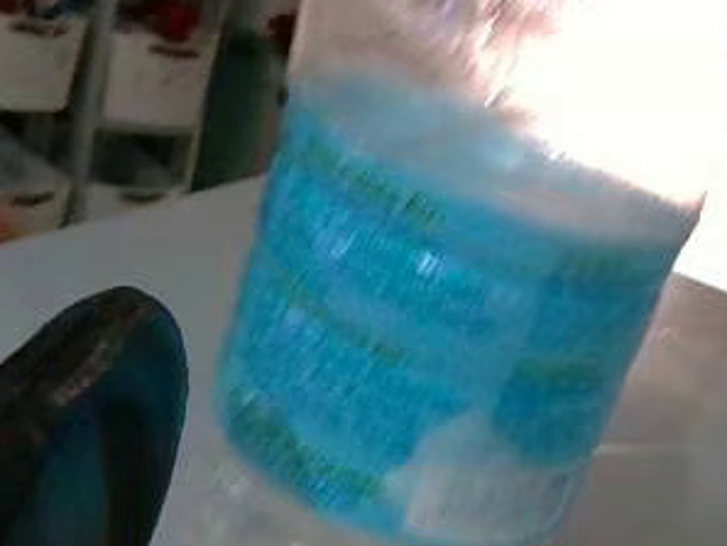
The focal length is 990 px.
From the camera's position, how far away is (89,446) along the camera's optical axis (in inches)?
2.98

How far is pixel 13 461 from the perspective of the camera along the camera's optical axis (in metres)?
0.07

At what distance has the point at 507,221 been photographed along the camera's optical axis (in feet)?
0.39

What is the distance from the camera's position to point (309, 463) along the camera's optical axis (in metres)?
0.14

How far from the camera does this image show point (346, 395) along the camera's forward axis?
0.436 feet

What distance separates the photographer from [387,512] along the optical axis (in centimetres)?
14.0

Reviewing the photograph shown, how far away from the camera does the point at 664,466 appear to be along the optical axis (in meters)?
0.37

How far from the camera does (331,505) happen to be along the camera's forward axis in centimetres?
14.1

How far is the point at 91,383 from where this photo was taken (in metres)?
0.08

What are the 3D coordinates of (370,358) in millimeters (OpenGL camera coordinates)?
(1, -11, -129)
